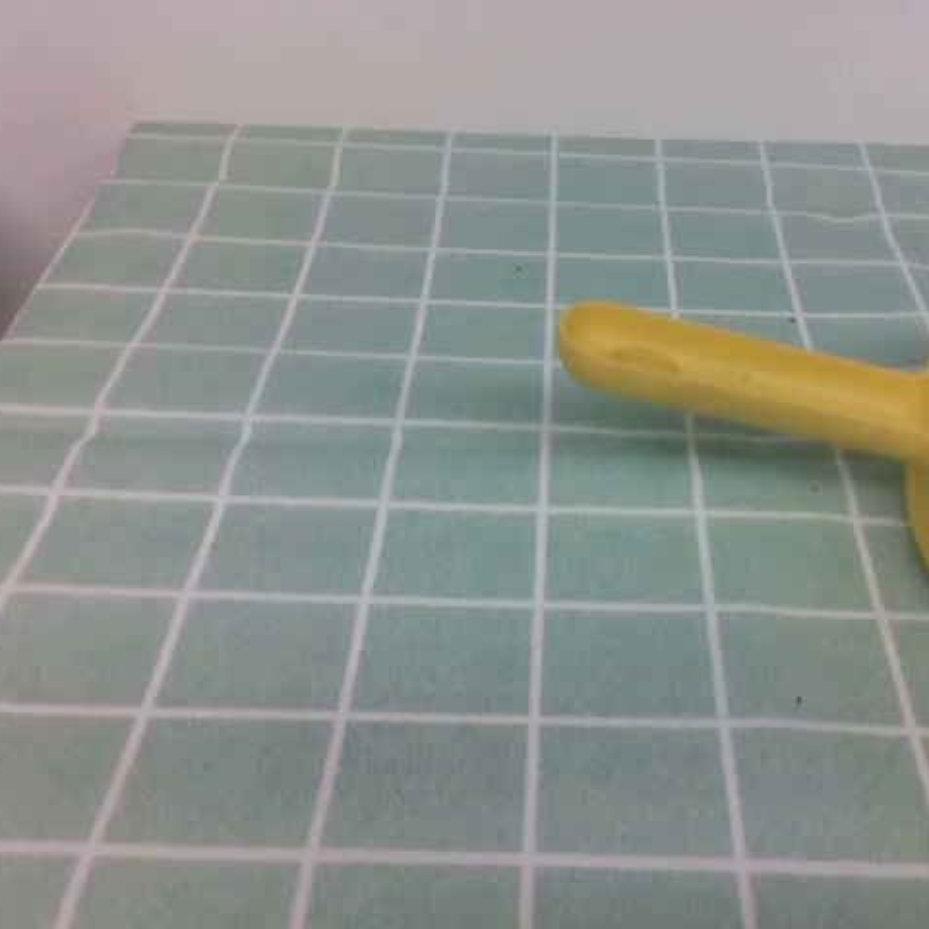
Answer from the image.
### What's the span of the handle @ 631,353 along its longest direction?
Roughly 0.106 m.

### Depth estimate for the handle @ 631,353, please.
About 0.335 m.

